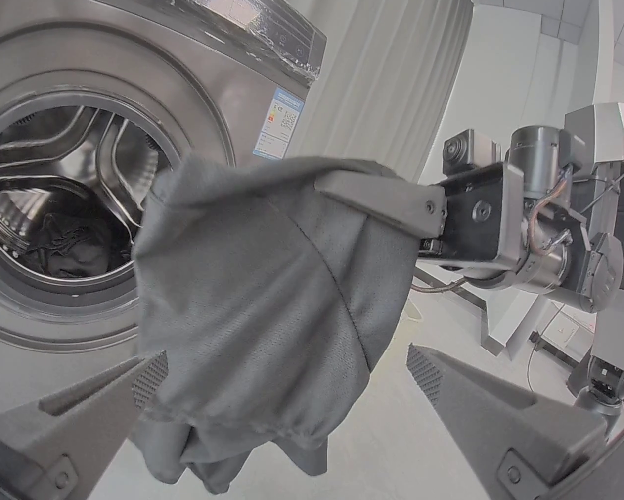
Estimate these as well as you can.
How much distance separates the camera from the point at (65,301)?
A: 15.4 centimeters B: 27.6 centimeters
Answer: B
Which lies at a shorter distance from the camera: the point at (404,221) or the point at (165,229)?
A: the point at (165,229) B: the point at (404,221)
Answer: A
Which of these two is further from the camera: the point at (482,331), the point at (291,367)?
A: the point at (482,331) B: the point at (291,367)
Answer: A
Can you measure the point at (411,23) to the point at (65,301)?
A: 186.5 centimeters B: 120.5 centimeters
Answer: A
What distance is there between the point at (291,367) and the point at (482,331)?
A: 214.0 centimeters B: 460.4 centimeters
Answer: A
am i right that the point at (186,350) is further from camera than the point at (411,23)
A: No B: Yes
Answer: A
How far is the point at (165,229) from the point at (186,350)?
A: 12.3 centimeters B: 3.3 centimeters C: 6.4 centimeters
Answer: C
